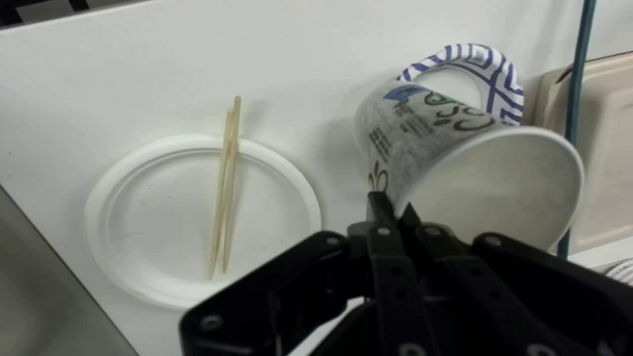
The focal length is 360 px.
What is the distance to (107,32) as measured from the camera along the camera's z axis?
273 millimetres

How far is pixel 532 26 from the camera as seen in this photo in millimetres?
334

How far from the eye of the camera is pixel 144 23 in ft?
0.90

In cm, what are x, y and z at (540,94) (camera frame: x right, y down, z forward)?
(21.0, -8.1, 34.4)

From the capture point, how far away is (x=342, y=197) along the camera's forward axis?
1.299 feet

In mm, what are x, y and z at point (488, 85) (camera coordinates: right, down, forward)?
(158, -87, 337)

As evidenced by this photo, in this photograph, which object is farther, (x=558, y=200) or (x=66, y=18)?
(x=66, y=18)

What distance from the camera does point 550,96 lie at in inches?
12.75

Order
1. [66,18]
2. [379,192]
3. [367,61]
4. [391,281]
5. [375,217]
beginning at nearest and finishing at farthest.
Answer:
[391,281]
[375,217]
[379,192]
[66,18]
[367,61]

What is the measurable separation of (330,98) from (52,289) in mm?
347

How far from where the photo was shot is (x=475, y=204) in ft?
0.67

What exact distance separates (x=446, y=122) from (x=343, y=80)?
0.19 metres

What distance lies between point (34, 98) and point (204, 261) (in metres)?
0.22

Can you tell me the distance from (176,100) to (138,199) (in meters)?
0.11

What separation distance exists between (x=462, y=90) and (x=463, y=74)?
0.051ft

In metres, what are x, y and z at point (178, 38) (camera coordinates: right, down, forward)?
(-0.111, -0.110, 0.285)

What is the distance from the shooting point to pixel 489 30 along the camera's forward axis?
32.9 cm

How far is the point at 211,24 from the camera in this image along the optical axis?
0.932 ft

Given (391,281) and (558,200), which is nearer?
(391,281)

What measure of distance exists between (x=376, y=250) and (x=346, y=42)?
244 millimetres

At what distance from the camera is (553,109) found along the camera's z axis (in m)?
0.33

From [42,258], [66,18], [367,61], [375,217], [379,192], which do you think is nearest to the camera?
[375,217]

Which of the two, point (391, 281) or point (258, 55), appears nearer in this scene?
point (391, 281)
